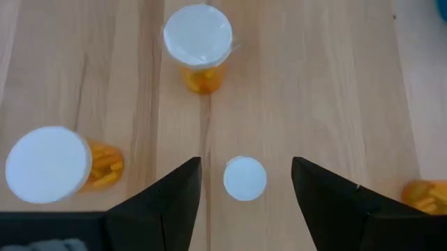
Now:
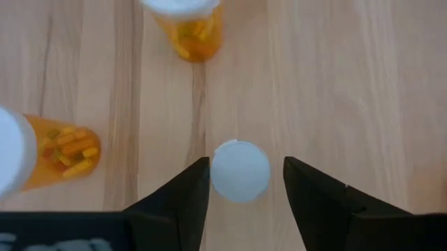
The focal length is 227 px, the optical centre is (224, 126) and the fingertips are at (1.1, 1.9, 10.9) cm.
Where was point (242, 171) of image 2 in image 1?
[245, 177]
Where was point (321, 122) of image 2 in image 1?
[302, 142]
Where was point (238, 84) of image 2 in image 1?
[237, 112]
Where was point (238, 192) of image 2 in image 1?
[243, 192]
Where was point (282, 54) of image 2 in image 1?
[271, 90]
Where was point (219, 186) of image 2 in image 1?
[229, 188]
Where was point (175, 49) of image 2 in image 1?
[187, 84]
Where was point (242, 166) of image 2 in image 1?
[245, 174]
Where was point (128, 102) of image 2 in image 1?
[148, 125]
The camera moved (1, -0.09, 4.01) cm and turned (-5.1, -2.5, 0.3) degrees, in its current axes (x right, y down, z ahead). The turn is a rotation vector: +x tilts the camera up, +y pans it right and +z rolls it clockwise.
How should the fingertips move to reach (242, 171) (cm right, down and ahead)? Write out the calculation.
Match in image 1: (245, 177)
Lens distortion: small
With the camera's turn undone = (245, 177) rotated by (5.1, 2.5, -0.3) degrees = (255, 156)
Disparity in y = 156 - 171 = -15 px
Pixels from centre = 156 - 126 = 30 px
Depth = (focal length · move down - pixels from centre · move ahead) / disparity = (227 · (-0.09) - 30 · 4.01) / (-15) = (-20.43 - 120.3) / (-15) = -140.73 / (-15) = 9.4 cm
Right of the camera = (x - centre x) · depth / focal length = (242 - 224) · 9.4 / 227 = 0.7 cm
Down from the camera = (y - centre y) · depth / focal length = (171 - 126) · 9.4 / 227 = 1.9 cm
From the fingertips = (right, down, depth) - fingertips = (0.7, 1.9, 9.4) - (1.1, 1.9, 10.9) = (-0.4, 0.0, -1.5) cm
Would the fingertips close on that exact spot? yes
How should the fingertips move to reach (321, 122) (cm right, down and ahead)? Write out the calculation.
Match in image 1: (302, 142)
Lens distortion: small
With the camera's turn undone = (302, 142) rotated by (5.1, 2.5, -0.3) degrees = (313, 121)
Disparity in x = 313 - 321 = -8 px, too small to triangulate
Depth ≈ 15.9 cm
Right of the camera = (x - centre x) · depth / focal length = (321 - 224) · 15.9 / 227 = 6.8 cm
Down from the camera = (y - centre y) · depth / focal length = (122 - 126) · 15.9 / 227 = -0.3 cm
From the fingertips = (right, down, depth) - fingertips = (6.8, -0.3, 15.9) - (1.1, 1.9, 10.9) = (5.7, -2.2, 5.0) cm
Would the fingertips close on that exact spot? no
